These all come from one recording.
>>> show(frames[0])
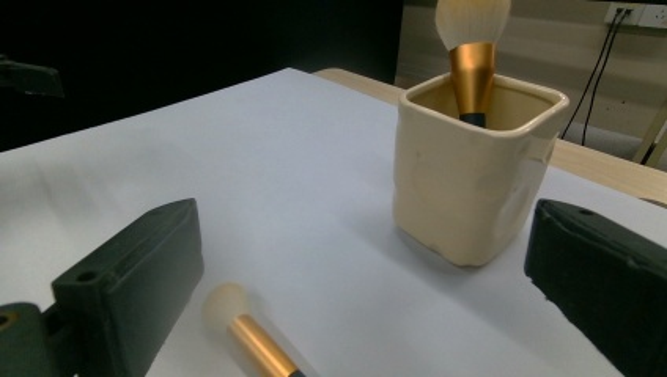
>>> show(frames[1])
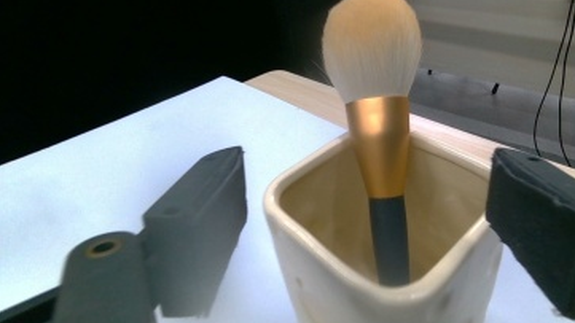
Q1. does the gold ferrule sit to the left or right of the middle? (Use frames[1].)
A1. right

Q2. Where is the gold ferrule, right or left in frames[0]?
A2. right

